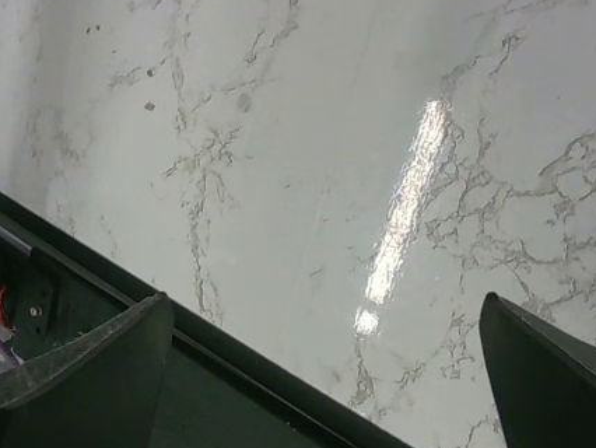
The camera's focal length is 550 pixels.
Not the pixel distance, the real one: how far is pixel (56,303) from pixel (279,139)?
1. 577 mm
2. 289 mm
-> 2
Estimate depth: pixel (34,254).
1. 539 mm
2. 1022 mm
-> 1
Between pixel (314,429) and pixel (494,9), how far is it?
1. 295 mm
2. 542 mm
3. 160 mm
-> 1
What's the camera's distance to pixel (56,303)?
1. 803 mm
2. 219 mm
3. 338 mm
4. 521 mm
-> 4
Camera-to-pixel (284,114) range?
1. 371 mm
2. 116 mm
3. 208 mm
-> 1
